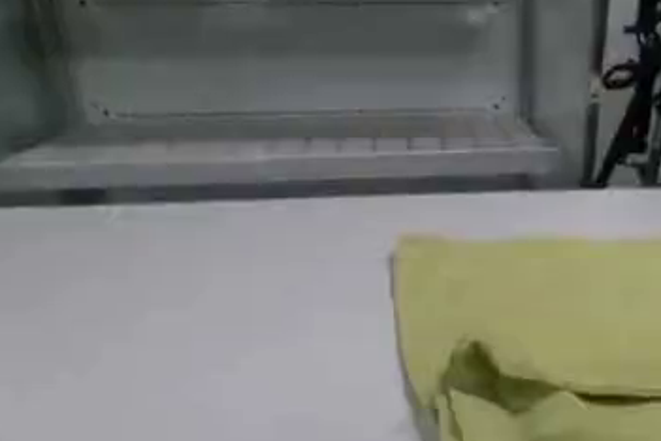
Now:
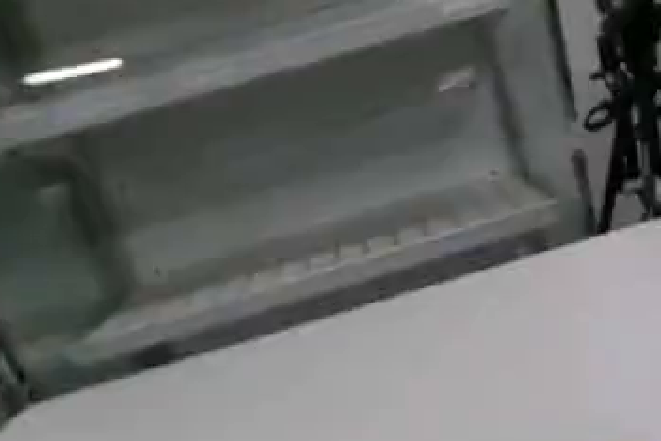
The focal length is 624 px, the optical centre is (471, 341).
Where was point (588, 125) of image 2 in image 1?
[607, 82]
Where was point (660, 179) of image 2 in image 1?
out of view
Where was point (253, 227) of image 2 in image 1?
[224, 92]
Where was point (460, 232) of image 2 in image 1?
[446, 155]
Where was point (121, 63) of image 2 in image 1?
out of view
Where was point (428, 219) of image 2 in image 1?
[415, 134]
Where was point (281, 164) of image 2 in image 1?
[271, 31]
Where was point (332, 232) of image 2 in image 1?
[309, 121]
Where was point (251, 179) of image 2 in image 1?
[233, 38]
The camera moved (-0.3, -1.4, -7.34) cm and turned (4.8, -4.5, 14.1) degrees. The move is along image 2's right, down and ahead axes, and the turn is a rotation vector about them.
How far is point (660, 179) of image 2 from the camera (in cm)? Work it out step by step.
Same point in image 1: out of view, so can't triangulate
Depth ≈ 122.8 cm
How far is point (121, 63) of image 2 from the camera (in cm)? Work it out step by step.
Same point in image 1: out of view, so can't triangulate
Depth ≈ 127.2 cm
